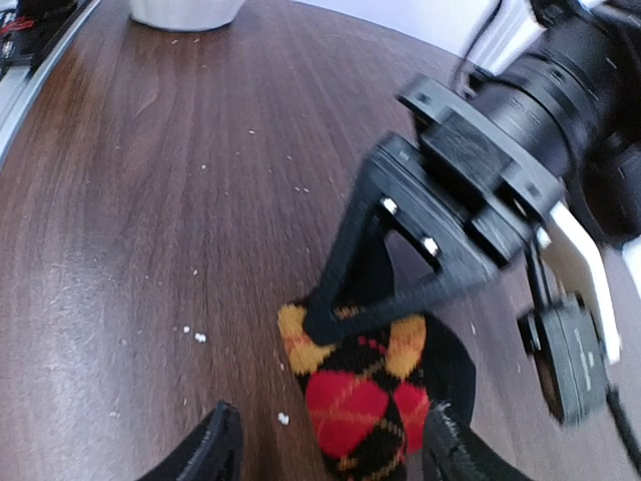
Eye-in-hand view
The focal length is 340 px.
Tell me which of the spot at pixel (71, 155) and the spot at pixel (610, 196) is more distant from the lens.
1) the spot at pixel (71, 155) 2) the spot at pixel (610, 196)
Answer:
1)
What distance is the spot at pixel (57, 152) from the camera at?
1) 16 cm 2) 33 cm 3) 151 cm 4) 71 cm
Answer:
1)
Using depth, how far is the spot at pixel (583, 442) from the spot at pixel (610, 196)?
1) 39 cm 2) 19 cm 3) 27 cm
Answer:
2)
From where this photo was taken, how far away is the spot at pixel (583, 442)?
1) 8 cm 2) 18 cm 3) 38 cm
Answer:
2)
